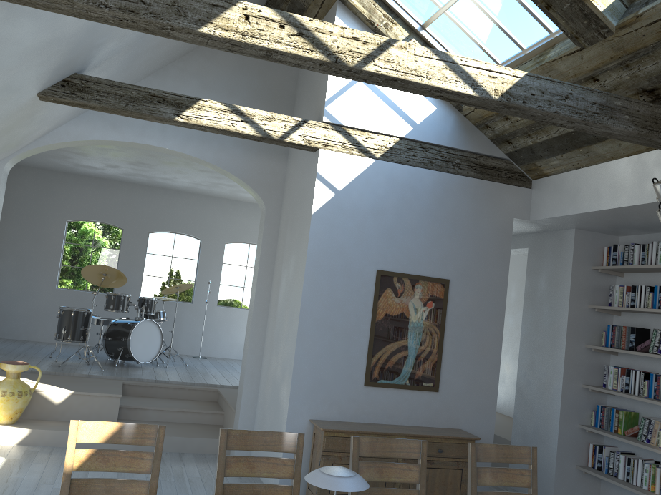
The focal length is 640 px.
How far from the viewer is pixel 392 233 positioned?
5.83 meters

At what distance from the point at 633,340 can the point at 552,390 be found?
37.1 inches

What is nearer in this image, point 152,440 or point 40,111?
point 152,440

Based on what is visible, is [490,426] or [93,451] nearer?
[93,451]

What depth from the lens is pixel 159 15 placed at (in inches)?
132

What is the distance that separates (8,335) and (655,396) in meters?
9.65

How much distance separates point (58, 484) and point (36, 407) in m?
1.74

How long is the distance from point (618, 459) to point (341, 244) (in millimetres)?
3277

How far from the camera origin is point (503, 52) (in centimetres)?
547

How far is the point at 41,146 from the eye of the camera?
6.14 m

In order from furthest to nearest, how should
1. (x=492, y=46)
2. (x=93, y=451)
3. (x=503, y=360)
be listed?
(x=503, y=360), (x=492, y=46), (x=93, y=451)

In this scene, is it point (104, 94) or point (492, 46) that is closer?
point (104, 94)

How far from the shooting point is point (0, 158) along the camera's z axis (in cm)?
595

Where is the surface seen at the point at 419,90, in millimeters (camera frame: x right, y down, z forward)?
(549, -972, 3926)

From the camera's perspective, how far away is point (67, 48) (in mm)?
4542

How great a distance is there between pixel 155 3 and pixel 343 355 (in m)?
3.37

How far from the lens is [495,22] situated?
521cm

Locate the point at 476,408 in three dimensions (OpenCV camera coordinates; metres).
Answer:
(1.38, 1.52, 6.00)

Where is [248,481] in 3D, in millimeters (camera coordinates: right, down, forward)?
(-759, 2180, 5909)

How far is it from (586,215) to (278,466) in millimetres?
3689

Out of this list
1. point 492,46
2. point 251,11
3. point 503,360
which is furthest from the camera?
point 503,360

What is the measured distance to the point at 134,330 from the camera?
893 centimetres

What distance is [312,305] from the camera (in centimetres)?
557
